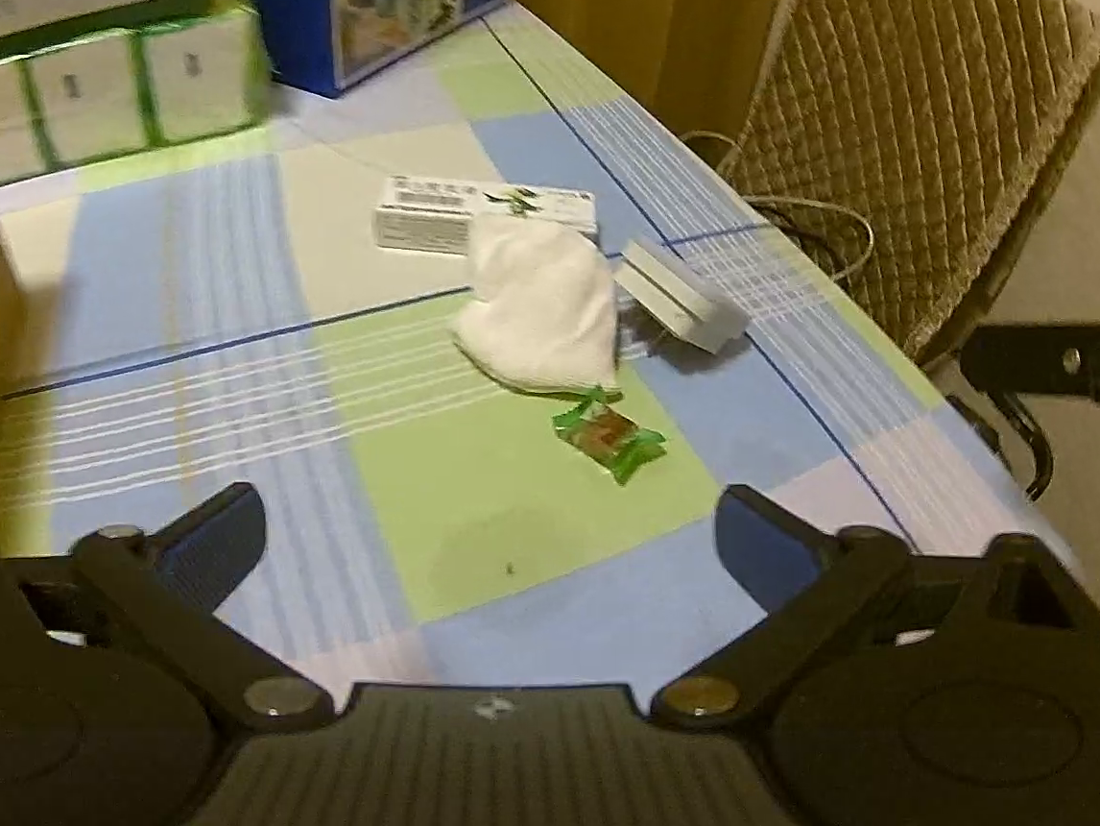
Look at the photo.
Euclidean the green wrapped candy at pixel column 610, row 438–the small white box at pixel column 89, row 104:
16.6 inches
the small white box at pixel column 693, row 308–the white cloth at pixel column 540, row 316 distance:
2.9 inches
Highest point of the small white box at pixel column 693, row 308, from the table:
2.1 inches
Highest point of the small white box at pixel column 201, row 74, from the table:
3.3 inches
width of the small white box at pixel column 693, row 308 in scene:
1.2 inches
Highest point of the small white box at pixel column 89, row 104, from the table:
3.6 inches
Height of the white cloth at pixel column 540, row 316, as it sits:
1.9 inches
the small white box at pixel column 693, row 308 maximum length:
2.8 inches
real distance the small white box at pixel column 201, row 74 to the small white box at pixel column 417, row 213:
8.3 inches
